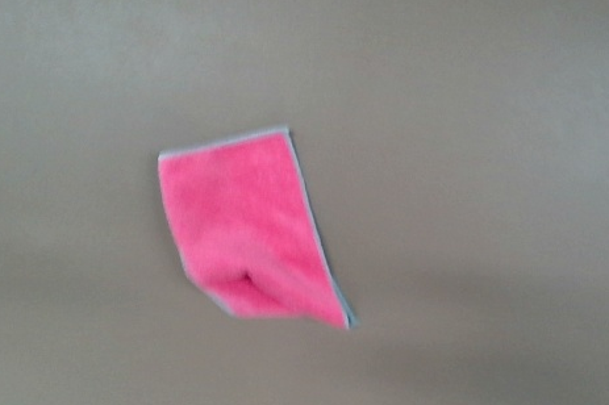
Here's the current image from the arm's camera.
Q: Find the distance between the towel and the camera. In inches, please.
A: Approximately 19.9 inches.
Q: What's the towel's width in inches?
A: That'd be about 5.5 inches.
